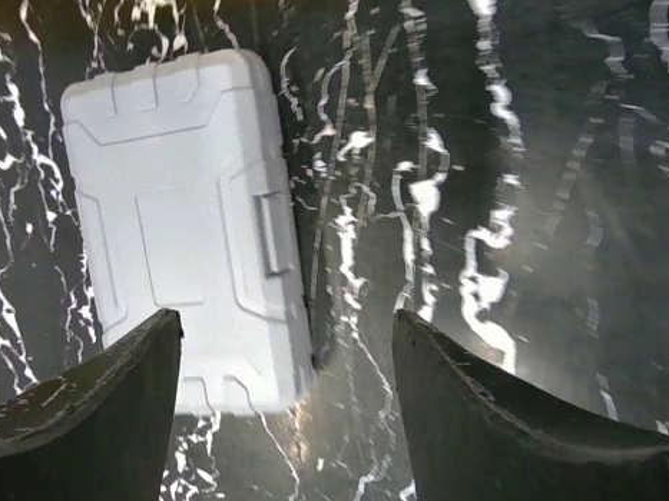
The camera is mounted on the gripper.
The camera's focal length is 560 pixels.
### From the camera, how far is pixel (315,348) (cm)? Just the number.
34.2

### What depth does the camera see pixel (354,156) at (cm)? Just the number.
32.0

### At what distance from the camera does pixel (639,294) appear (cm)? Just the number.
30.0

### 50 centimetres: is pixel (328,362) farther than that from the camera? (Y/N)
N

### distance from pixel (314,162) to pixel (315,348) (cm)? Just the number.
11.2

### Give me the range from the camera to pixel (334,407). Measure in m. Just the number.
0.346

